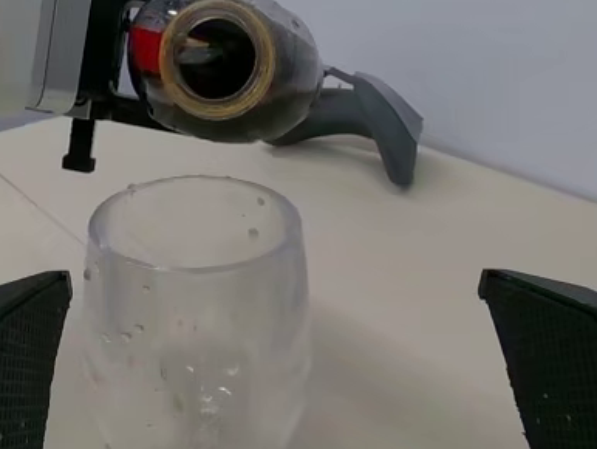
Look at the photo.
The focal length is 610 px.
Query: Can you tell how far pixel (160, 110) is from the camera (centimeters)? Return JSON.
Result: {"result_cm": 17.2}
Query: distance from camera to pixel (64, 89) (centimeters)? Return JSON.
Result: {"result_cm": 18.3}
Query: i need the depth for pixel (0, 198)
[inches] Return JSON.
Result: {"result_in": 21.0}
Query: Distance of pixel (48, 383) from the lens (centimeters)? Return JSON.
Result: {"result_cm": 8.6}
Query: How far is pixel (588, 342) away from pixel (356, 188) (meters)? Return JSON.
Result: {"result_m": 0.516}
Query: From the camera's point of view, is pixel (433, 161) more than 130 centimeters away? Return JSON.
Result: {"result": false}
